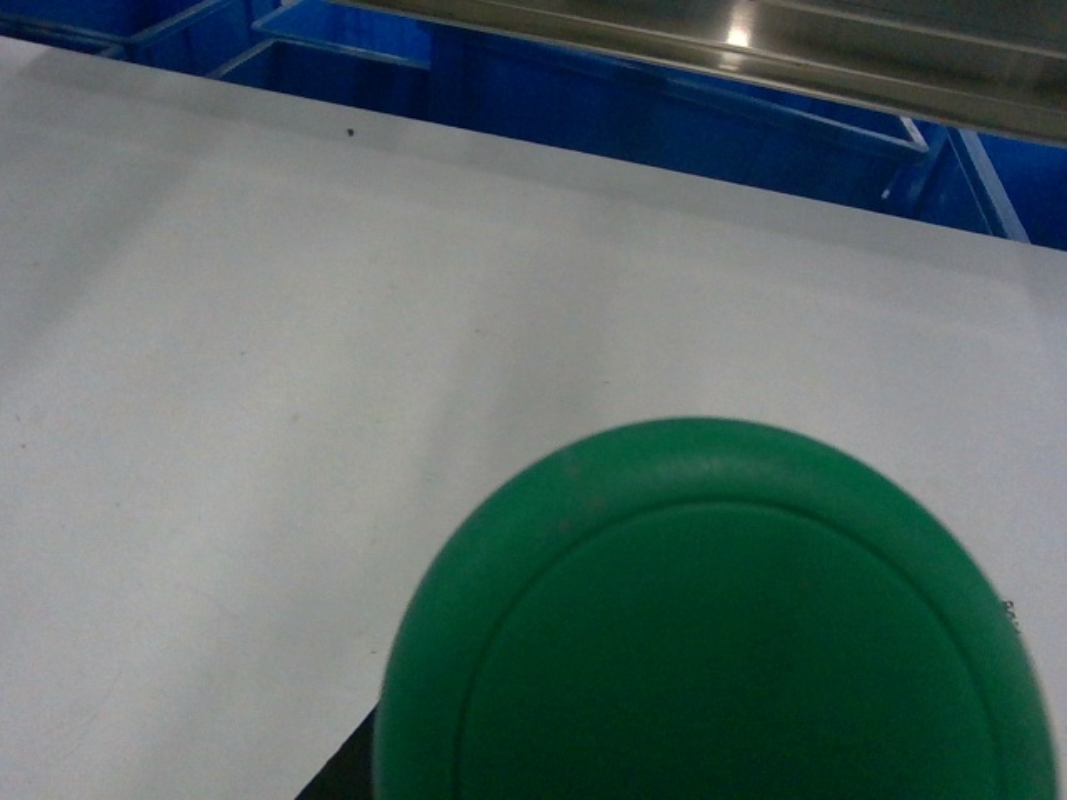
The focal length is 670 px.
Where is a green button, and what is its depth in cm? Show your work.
Location: (717, 617)
Opposite edges: (409, 609), (1006, 609)
Size in the image = 1006 − 409 = 597 px
True size ≈ 6.0 cm
Distance from the camera = focal length × true size ÷ size in the image = 670 × 6.0 ÷ 597 = 6.7 cm
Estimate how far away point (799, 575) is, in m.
0.062
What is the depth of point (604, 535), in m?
0.063
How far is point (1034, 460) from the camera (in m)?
0.299
